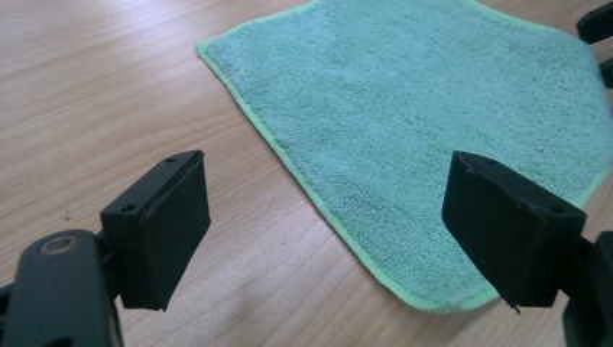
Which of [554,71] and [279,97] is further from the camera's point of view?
[554,71]

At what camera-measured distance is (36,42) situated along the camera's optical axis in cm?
23.0

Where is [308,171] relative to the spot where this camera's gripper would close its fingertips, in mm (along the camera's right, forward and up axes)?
(-9, 75, 3)

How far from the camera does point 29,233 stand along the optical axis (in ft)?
0.513

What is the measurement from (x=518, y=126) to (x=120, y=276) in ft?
0.806

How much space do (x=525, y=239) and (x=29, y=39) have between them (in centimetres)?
32.1

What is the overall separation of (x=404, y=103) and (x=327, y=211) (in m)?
0.103

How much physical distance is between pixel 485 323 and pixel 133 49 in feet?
0.925

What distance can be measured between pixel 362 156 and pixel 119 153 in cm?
14.5

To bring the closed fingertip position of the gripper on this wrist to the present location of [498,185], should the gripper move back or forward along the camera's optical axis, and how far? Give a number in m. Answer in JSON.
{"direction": "back", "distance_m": 0.036}

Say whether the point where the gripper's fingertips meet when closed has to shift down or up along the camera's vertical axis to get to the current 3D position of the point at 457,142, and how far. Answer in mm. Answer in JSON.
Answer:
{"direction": "up", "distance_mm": 23}

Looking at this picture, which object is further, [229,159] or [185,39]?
[185,39]

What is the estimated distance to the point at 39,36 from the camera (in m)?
0.233

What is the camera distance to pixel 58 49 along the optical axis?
0.227 metres

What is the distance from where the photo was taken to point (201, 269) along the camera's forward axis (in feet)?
0.501

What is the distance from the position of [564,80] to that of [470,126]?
10.7 cm

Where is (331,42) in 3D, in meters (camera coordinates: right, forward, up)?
(0.020, 0.251, 0.105)

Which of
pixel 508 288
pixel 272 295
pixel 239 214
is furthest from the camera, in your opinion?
pixel 239 214

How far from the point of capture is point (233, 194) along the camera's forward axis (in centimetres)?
17.5

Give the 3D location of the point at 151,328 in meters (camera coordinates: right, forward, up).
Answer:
(-0.069, 0.138, -0.069)

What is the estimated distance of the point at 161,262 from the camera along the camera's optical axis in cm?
7.1

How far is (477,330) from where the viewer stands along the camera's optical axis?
14.6 centimetres

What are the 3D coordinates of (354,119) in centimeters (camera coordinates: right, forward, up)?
(3.2, 21.0, 3.6)

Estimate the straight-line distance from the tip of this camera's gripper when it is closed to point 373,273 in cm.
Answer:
7.0

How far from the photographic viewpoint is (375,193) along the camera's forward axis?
0.594 feet

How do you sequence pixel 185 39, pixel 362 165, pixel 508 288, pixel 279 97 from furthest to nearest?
pixel 185 39 → pixel 279 97 → pixel 362 165 → pixel 508 288
